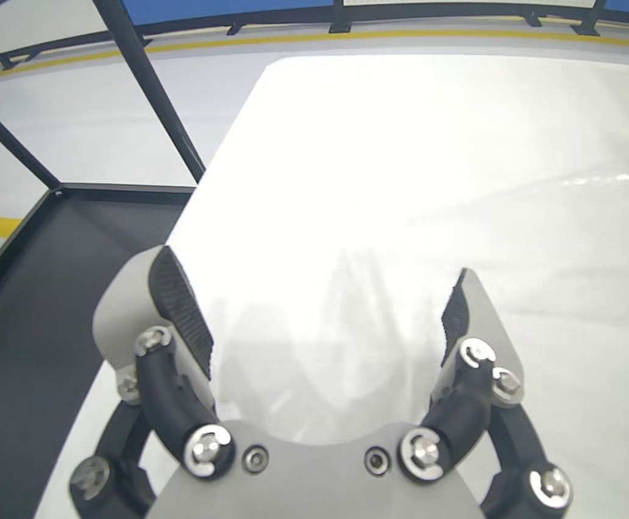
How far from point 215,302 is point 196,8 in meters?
2.44

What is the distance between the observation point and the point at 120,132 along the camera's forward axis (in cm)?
138.0

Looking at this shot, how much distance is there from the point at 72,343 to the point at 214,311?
37.8cm

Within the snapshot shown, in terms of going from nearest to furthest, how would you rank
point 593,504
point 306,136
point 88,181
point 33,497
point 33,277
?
1. point 593,504
2. point 306,136
3. point 33,497
4. point 33,277
5. point 88,181

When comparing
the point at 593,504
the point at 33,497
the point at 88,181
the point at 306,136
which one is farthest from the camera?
the point at 88,181

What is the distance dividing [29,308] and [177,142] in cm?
35.2

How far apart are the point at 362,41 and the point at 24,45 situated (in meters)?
2.64

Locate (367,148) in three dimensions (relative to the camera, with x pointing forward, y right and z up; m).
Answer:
(0.229, 0.042, 0.088)

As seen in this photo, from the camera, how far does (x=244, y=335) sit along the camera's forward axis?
0.16 meters

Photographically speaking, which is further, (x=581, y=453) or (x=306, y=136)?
(x=306, y=136)

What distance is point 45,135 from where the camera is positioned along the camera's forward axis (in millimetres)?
1459

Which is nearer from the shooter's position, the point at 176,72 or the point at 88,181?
the point at 88,181

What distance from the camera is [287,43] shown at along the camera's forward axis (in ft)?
5.79

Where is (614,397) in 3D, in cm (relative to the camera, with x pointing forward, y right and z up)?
(12.1, 13.6, -6.3)

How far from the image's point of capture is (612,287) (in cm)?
14.8

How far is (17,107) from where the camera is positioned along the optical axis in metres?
1.69

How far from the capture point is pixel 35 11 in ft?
6.09

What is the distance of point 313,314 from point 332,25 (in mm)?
2263

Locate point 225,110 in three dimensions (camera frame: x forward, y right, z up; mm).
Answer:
(1411, -440, 733)

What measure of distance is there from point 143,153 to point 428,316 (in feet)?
4.83

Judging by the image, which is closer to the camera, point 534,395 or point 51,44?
point 534,395

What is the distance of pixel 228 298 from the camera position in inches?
6.83

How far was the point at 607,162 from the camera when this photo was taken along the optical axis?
0.19 meters
